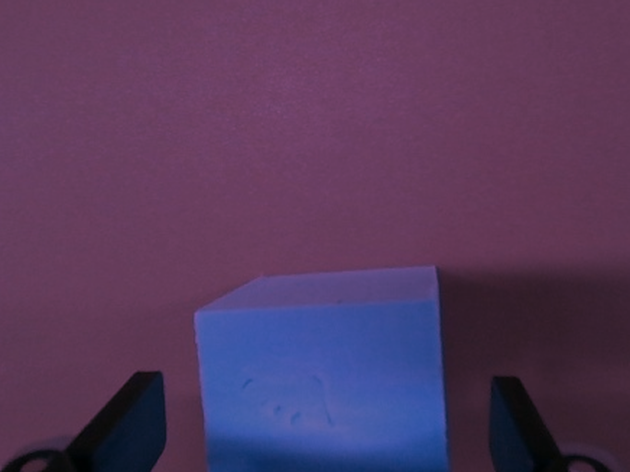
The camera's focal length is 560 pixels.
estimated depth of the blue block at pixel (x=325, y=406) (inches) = 5.4
